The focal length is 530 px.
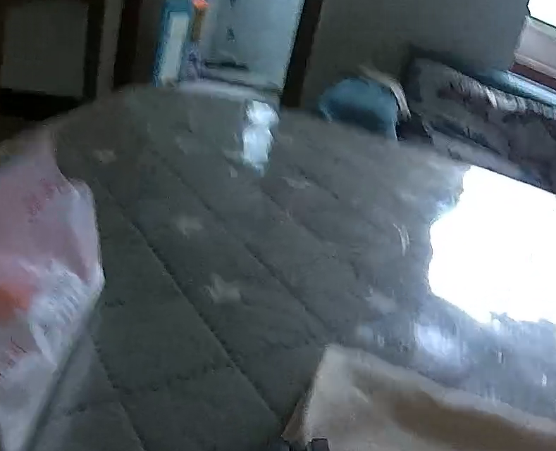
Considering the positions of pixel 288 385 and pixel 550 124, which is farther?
pixel 550 124

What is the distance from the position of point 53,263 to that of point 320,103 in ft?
3.84

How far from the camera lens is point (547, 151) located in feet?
5.44

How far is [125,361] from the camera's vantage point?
21.6 cm

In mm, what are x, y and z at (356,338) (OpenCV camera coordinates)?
(41, 57, 262)

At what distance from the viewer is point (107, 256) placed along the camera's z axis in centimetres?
28.6

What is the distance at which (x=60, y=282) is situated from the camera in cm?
18.6

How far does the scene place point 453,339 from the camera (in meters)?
0.28

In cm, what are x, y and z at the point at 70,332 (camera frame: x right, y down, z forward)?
(-7.9, 3.8, 18.5)

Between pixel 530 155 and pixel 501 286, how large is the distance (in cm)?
153.0

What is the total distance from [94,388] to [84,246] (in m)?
0.06

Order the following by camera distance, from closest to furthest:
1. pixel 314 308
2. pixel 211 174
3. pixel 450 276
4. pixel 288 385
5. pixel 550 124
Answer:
1. pixel 288 385
2. pixel 314 308
3. pixel 450 276
4. pixel 211 174
5. pixel 550 124

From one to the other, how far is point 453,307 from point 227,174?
209 millimetres

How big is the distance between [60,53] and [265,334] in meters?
2.33

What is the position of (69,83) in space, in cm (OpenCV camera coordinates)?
(-95.2, -68.9, 223.1)

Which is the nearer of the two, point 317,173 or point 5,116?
point 317,173

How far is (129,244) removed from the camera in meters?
0.30

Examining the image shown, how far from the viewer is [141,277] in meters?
0.27

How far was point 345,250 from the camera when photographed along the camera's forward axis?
13.66 inches

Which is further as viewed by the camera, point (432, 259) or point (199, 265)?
point (432, 259)

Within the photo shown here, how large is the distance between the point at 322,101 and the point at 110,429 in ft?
3.95

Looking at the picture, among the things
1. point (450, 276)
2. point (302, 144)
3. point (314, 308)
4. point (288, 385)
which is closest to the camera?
point (288, 385)

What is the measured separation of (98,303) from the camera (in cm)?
24.8
